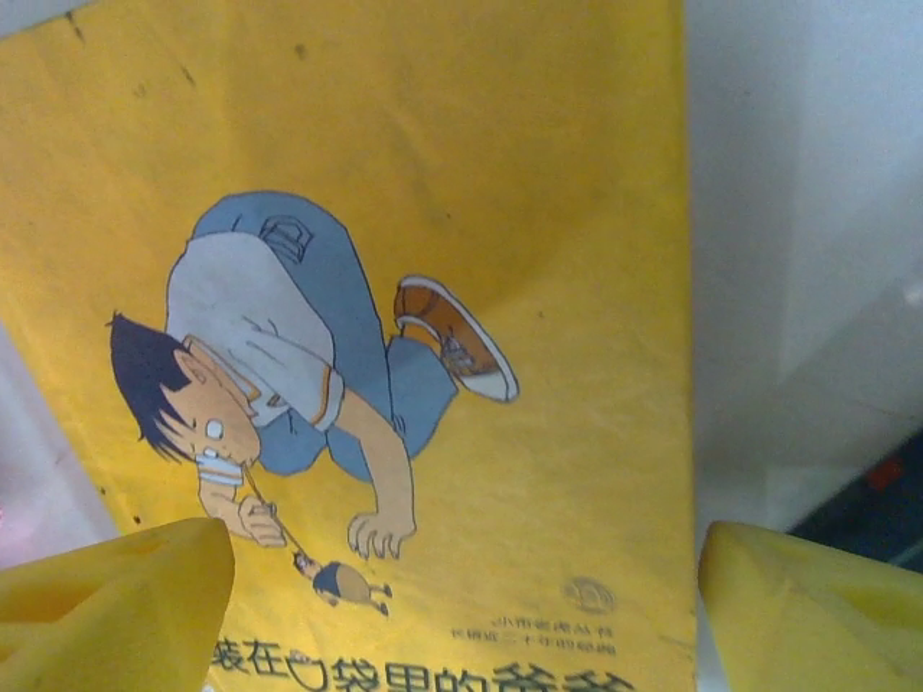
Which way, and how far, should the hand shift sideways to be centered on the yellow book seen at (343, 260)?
20 mm left
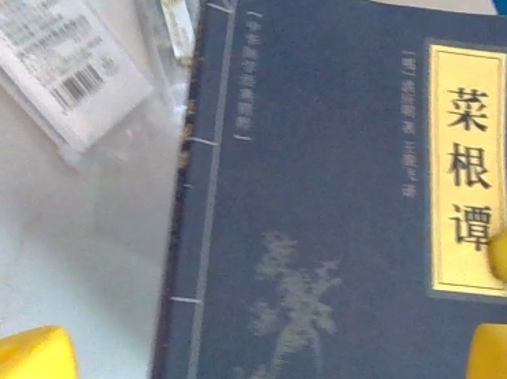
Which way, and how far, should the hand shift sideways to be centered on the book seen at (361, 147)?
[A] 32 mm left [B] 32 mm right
B
